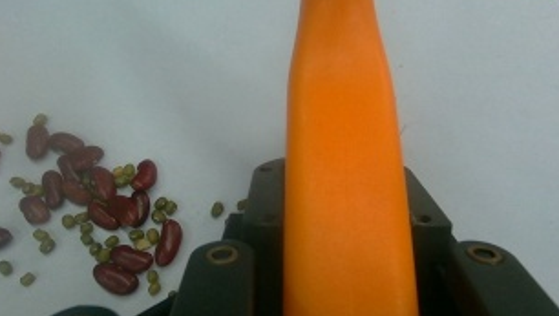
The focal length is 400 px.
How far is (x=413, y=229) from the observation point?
77mm

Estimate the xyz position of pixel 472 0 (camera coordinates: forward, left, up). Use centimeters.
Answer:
(20.7, -10.2, 8.3)

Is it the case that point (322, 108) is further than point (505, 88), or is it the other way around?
point (505, 88)

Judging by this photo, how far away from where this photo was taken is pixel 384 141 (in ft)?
0.262

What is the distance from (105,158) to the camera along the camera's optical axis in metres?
0.163

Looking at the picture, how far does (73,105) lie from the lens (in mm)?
175

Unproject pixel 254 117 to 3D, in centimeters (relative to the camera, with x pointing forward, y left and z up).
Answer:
(17.3, 1.0, 1.7)

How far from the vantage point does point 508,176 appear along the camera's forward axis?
16.1 cm

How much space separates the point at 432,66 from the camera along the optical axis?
0.615 ft

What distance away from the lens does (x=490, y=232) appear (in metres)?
0.151

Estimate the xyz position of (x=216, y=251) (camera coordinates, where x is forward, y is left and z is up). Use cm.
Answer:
(7.5, 1.2, -1.8)

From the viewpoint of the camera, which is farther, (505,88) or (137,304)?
(505,88)

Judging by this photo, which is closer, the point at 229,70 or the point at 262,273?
the point at 262,273

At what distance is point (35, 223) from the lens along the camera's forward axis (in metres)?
0.150

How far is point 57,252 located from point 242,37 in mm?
122

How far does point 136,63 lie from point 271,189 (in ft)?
0.402

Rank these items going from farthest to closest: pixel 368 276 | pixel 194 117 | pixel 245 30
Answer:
pixel 245 30
pixel 194 117
pixel 368 276

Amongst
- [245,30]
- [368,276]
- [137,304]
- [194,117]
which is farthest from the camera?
[245,30]

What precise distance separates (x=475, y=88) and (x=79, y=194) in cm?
17.6

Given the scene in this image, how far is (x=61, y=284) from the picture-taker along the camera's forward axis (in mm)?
141

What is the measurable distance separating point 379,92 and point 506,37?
0.499ft

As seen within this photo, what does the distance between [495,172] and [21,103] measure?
20.5cm

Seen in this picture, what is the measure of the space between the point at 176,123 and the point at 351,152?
0.361ft
